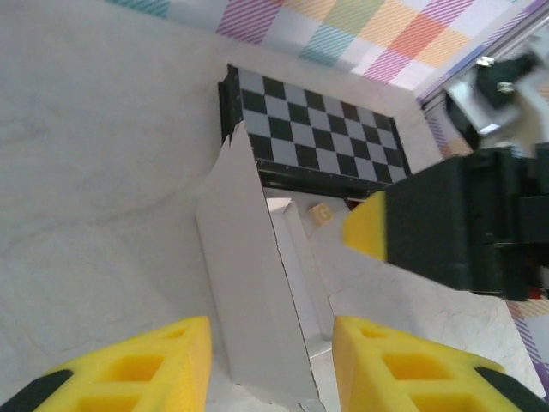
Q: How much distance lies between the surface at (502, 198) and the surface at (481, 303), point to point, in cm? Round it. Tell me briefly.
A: Roughly 60 cm.
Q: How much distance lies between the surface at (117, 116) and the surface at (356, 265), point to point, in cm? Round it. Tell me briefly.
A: Roughly 39 cm.
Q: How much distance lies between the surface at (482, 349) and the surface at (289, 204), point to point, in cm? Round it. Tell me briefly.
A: Roughly 43 cm.
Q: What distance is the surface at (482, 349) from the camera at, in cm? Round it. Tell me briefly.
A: Approximately 58 cm.
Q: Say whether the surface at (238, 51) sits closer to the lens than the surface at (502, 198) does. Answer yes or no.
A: no
